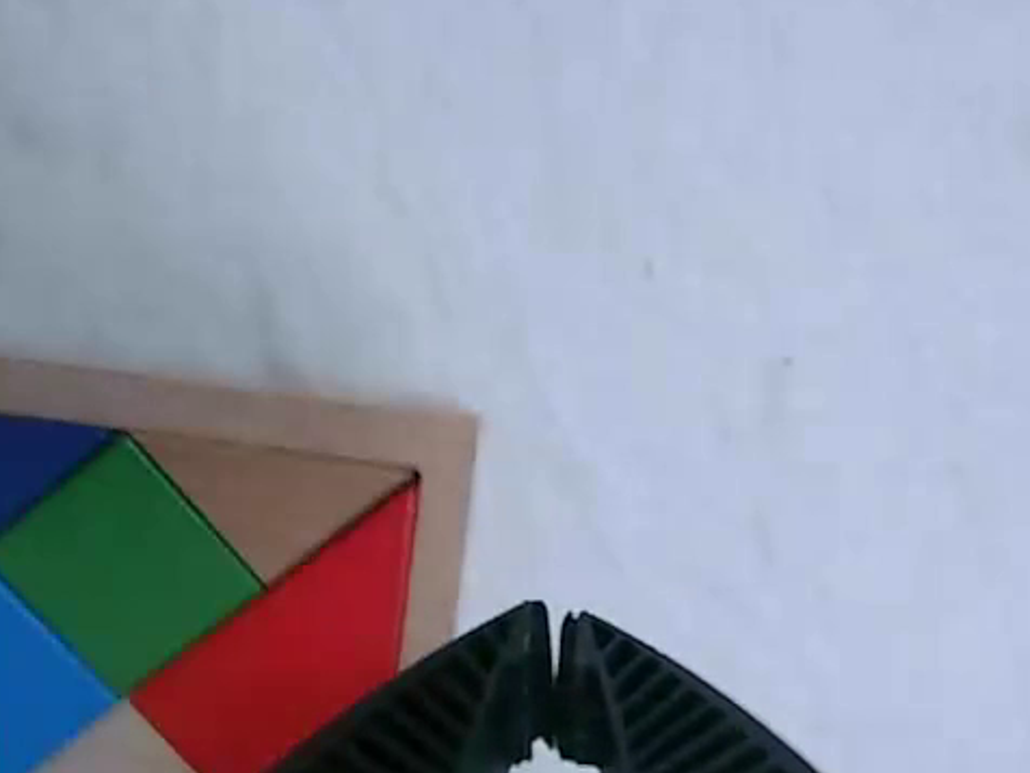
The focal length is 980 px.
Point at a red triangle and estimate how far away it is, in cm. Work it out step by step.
Pixel: (306, 648)
Edges: (176, 750), (409, 569)
Apparent span = sqrt((409 - 176)^2 + (750 - 569)^2) = 295 px
Physical span ≈ 6.1 cm
Depth = focal length * physical span / apparent span = 980 * 6.1 / 295 = 20.3 cm
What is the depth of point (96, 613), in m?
0.19
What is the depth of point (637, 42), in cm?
16.5
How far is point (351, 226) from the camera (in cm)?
17.3
